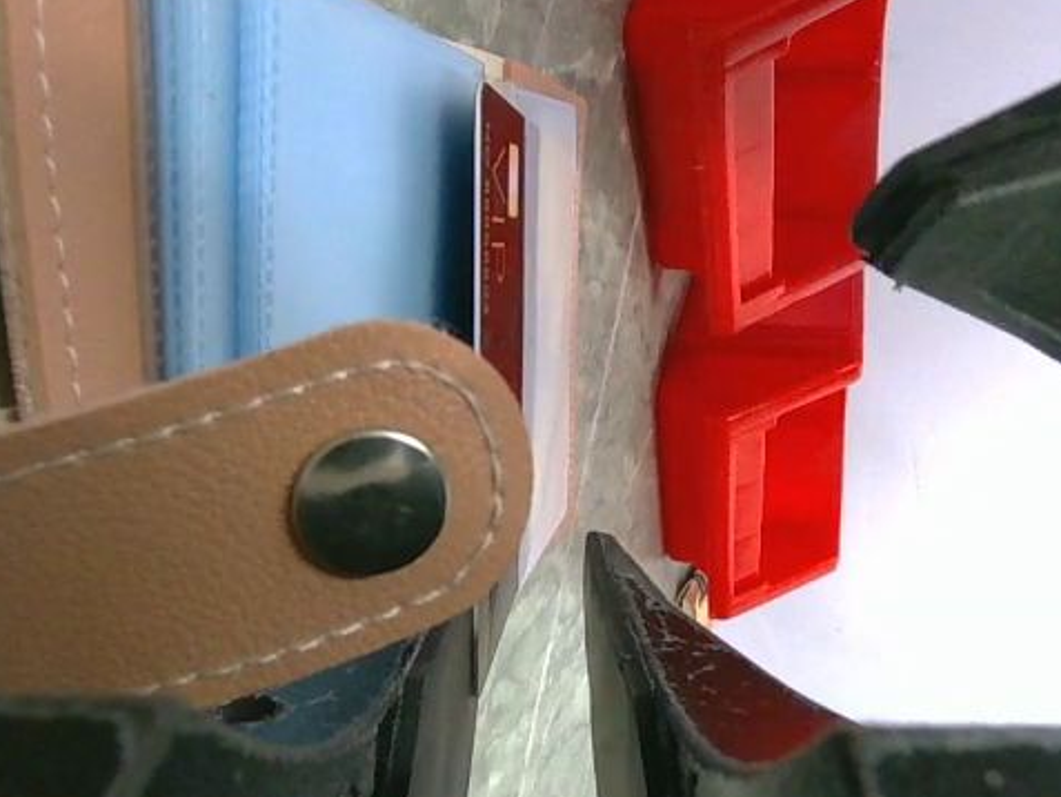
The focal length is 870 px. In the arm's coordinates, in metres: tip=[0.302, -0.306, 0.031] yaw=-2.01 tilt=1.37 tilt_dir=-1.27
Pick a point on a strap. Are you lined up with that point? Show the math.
Strap: pixel (165, 539)
Going straight down, the gripper lands at: (430, 544)
Error right in the image: about -0.092 m
Error up in the image: about 0.025 m
Image right, in the arm's axes = (cos(yaw), sin(yaw)) = (cos(-2.01), sin(-2.01)) = (-0.425, -0.905)
Image up, in the arm's axes = (-sin(yaw), cos(yaw)) = (0.905, -0.425)
Move = error right * image right + error up * image up = -0.092 * (-0.425, -0.905) + 0.025 * (0.905, -0.425) = (0.062, 0.073) m
New position = tip + move = (0.302, -0.306) + (0.062, 0.073) = (0.364, -0.233) m
Distance to move = sqrt(0.062^2 + 0.073^2) = 0.096 m
Lined up (within 0.02 m)? 0.096 >= 0.02, so no
